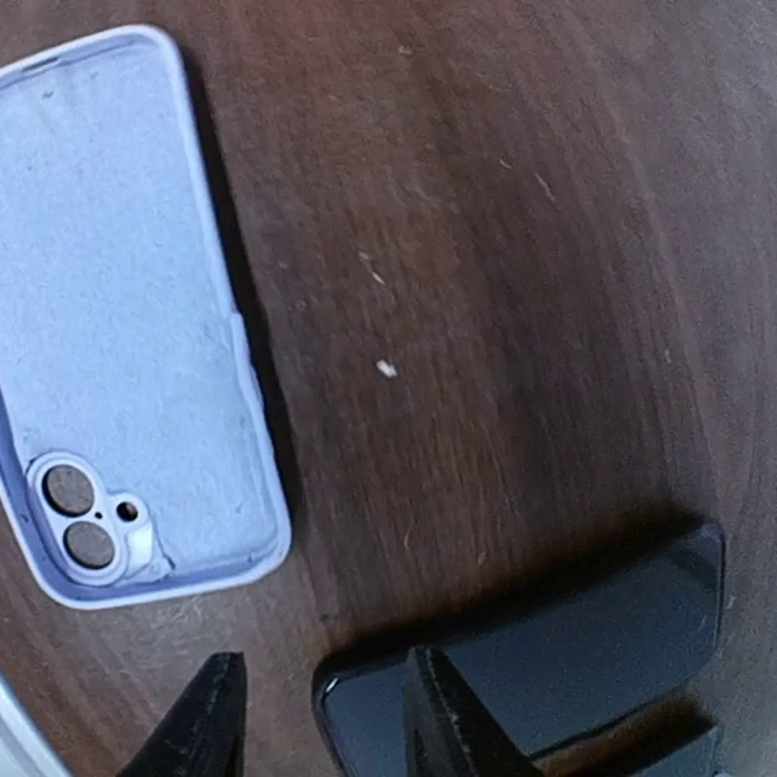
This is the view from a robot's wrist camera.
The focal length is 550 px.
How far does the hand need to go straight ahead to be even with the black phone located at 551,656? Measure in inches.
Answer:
1.7 inches
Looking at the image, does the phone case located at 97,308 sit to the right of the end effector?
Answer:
no
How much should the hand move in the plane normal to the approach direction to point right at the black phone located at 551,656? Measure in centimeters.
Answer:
right 7.5 centimeters; down 5.5 centimeters
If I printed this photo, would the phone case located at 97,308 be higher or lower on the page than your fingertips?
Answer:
higher
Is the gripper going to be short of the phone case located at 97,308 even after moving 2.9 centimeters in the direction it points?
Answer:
yes
